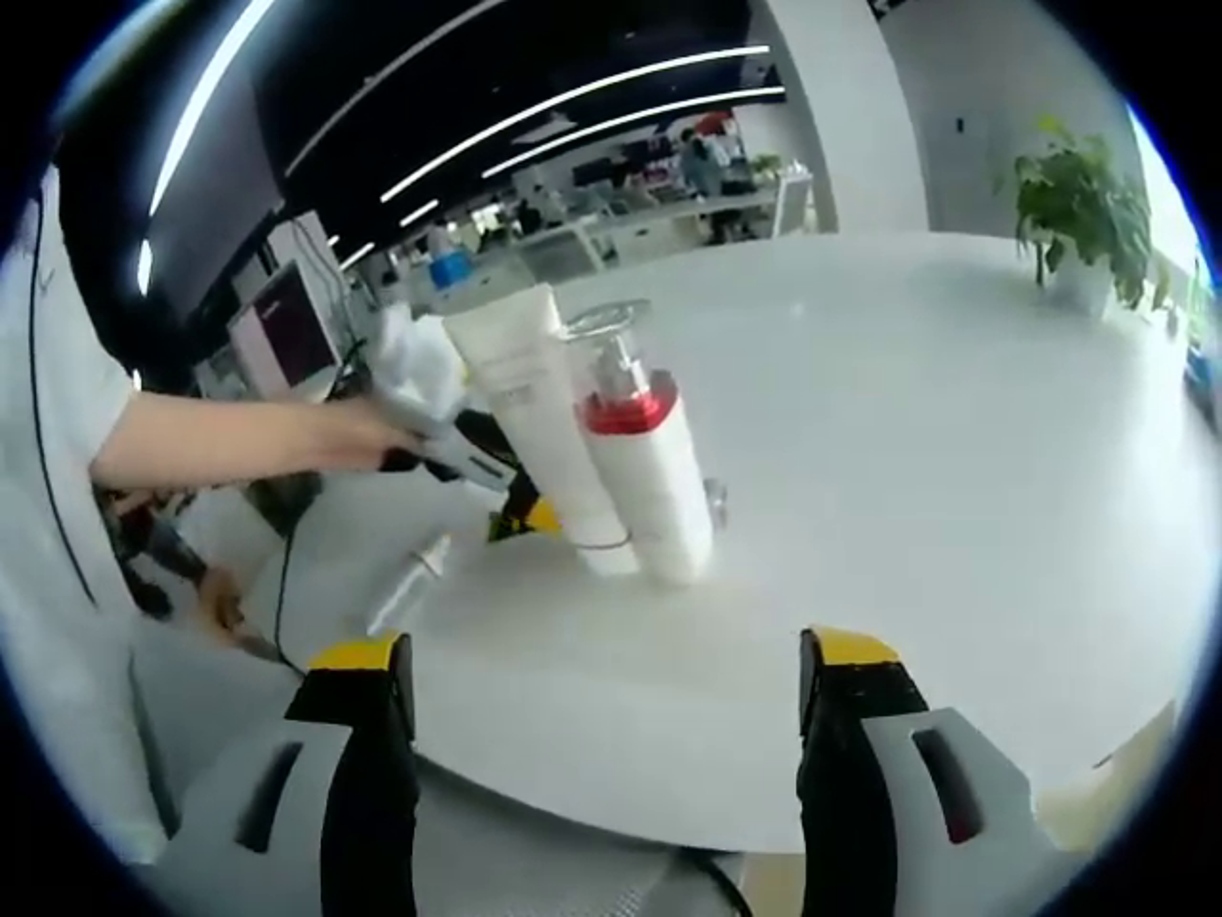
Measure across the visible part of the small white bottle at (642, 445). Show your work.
Real size ≈ 4.7 cm
Opposite edges: (593, 459), (689, 433)
Size in the image = √((689 − 593)² + (459 − 433)²) = 99 px
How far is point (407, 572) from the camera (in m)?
0.298
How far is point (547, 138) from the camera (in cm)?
391.7
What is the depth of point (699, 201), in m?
2.400
